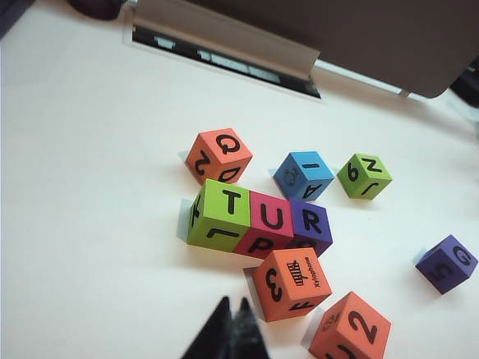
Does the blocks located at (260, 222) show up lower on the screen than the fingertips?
No.
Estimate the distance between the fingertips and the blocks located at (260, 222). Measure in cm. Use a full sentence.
The Euclidean distance from the gripper fingertips to the blocks located at (260, 222) is 28.9 cm.
